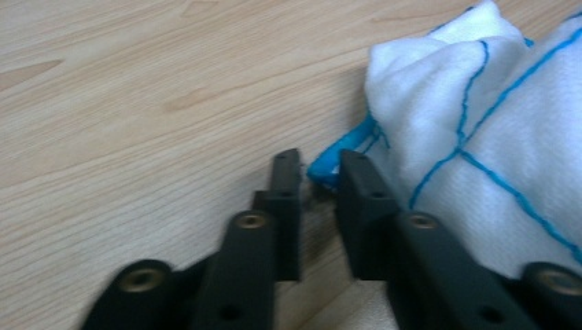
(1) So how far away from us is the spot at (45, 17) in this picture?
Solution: 0.161 metres
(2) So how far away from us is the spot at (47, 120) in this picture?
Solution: 0.132 metres
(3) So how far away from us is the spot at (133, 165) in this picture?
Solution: 0.123 metres
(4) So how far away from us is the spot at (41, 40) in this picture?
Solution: 0.153 metres
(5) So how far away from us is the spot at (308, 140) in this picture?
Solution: 0.129 metres
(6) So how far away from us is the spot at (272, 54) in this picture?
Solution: 0.151 metres
